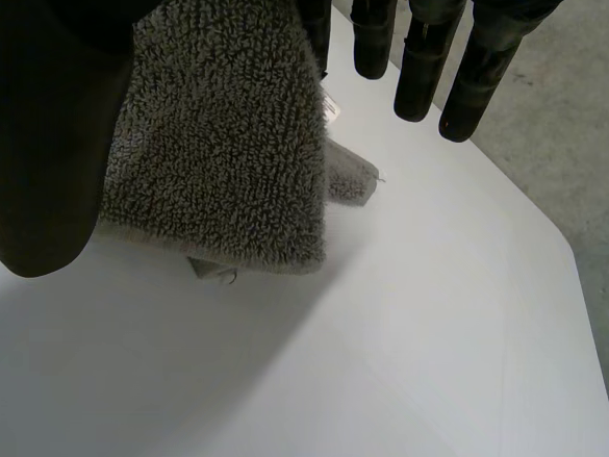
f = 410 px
1. What distance is the spot at x=345, y=350 from the camera at? Measure in m.
0.194
2. checking depth order, the spot at x=582, y=234 or the spot at x=386, y=318 nearer the camera?
spot at x=386, y=318
3. Pick the nearer of the spot at x=8, y=401 and the spot at x=108, y=251.
spot at x=8, y=401
4. What is the distance between the camera and the spot at x=530, y=46? Measure in m.
0.574
5. The spot at x=8, y=401 from the spot at x=537, y=135, distance? Measure in m.
0.687
6. Next, the distance between the spot at x=530, y=46 and the spot at x=386, y=318. Measure in m.
0.534
7. Let me check the distance from the spot at x=108, y=251 to the spot at x=345, y=350. Measure in m.
0.113
